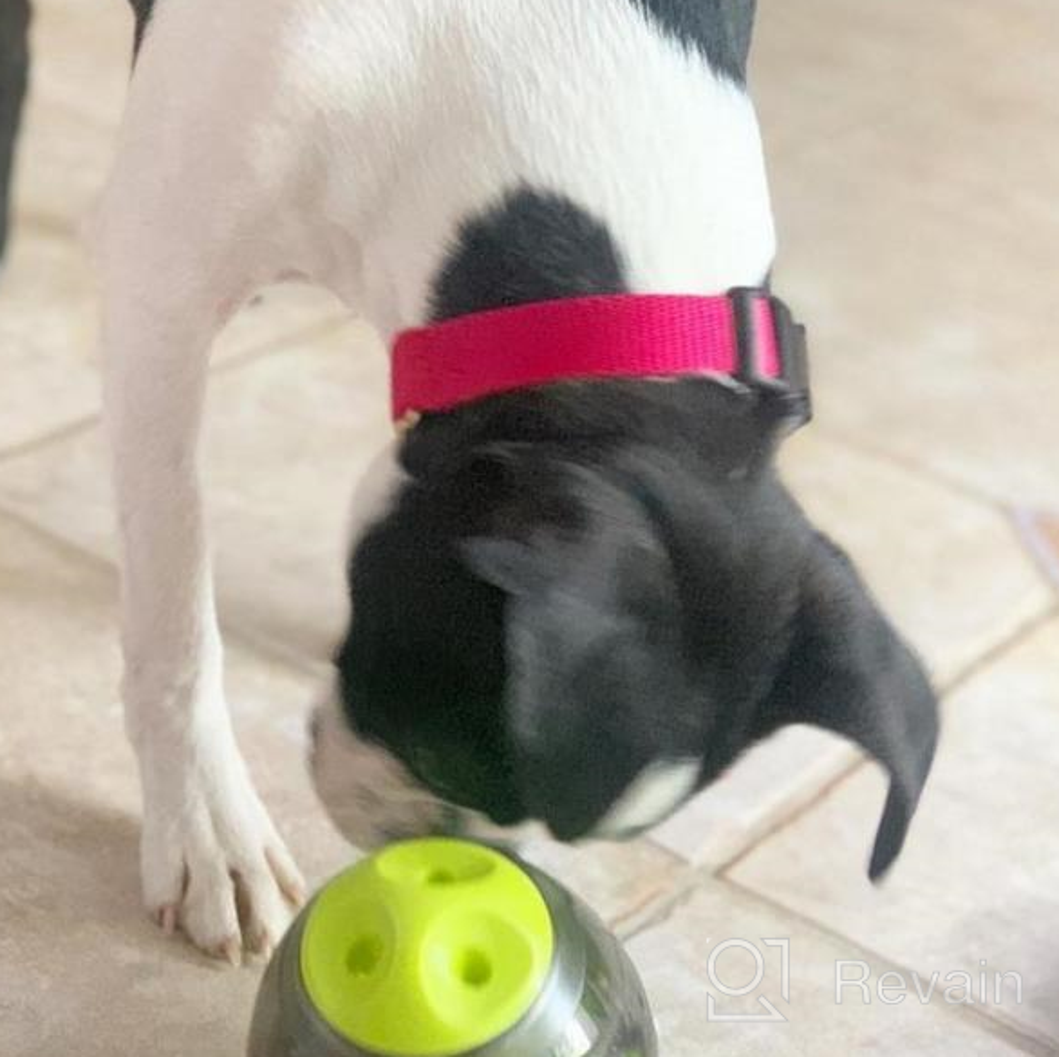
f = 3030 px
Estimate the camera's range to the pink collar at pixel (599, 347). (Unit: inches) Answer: It's roughly 31.1 in from the lens.
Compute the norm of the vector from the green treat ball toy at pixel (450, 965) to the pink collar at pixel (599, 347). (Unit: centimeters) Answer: I'd say 16.5 cm.
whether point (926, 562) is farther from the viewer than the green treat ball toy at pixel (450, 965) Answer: yes
